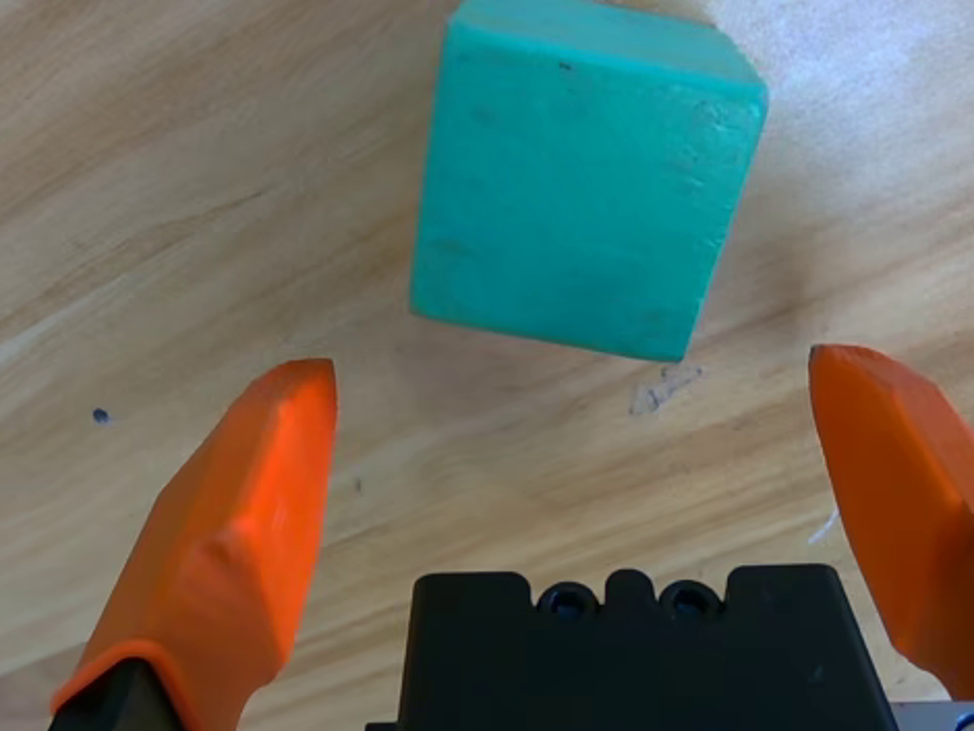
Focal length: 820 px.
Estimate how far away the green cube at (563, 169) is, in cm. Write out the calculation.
Real size ≈ 4.0 cm
Edges: (428, 144), (738, 203)
Apparent size = √((738 - 428)² + (203 - 144)²) = 316 px
Distance from the camera = focal length · real size / apparent size = 820 · 4.0 / 316 = 10.4 cm
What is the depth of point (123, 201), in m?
0.15
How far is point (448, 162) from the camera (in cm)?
10.3
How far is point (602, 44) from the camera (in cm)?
10.1
